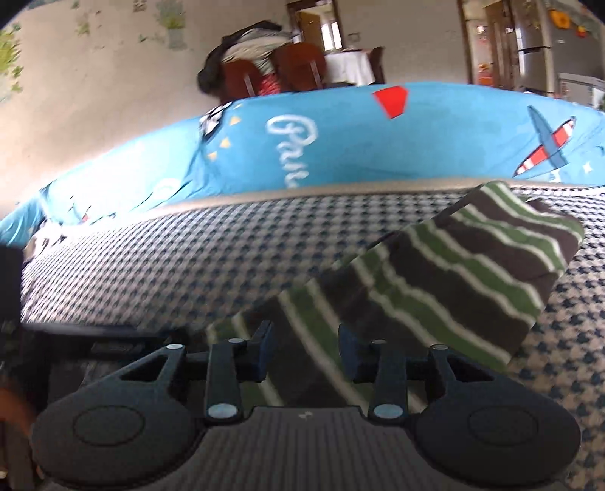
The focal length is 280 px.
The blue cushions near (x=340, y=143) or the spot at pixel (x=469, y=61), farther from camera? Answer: the spot at pixel (x=469, y=61)
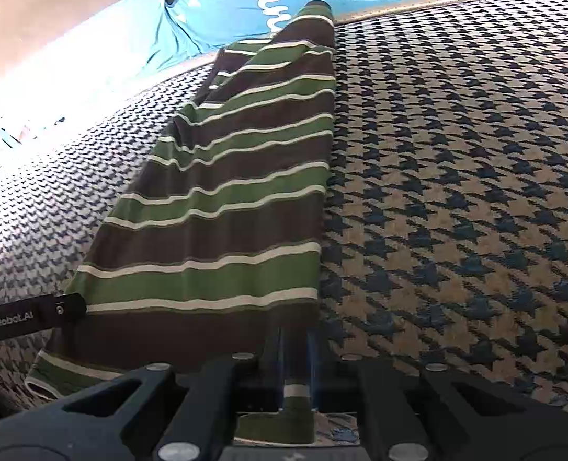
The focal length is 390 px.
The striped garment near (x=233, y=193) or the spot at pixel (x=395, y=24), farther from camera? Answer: the spot at pixel (x=395, y=24)
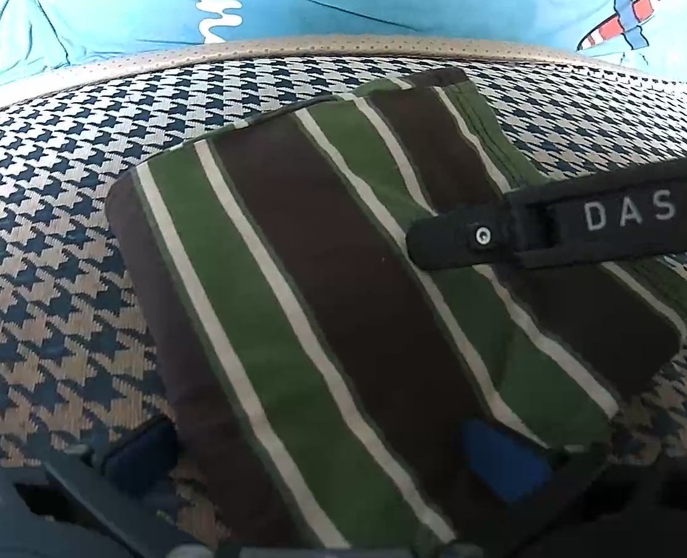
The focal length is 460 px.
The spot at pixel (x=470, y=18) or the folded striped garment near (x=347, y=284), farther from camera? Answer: the spot at pixel (x=470, y=18)
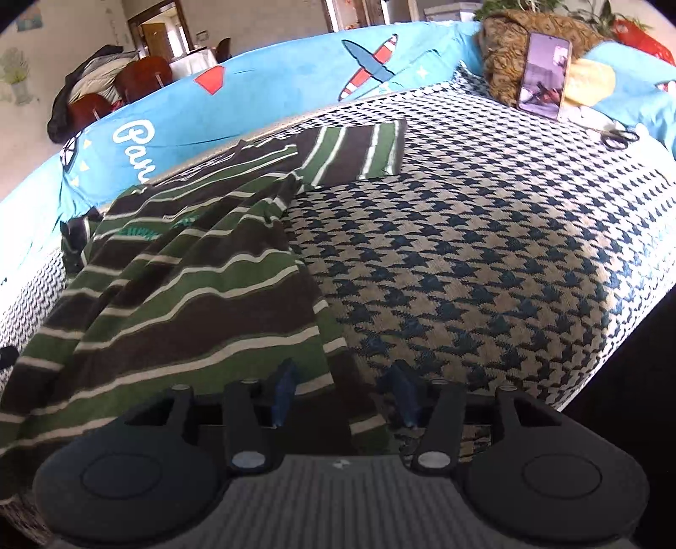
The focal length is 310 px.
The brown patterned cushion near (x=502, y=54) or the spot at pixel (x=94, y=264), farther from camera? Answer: the brown patterned cushion near (x=502, y=54)
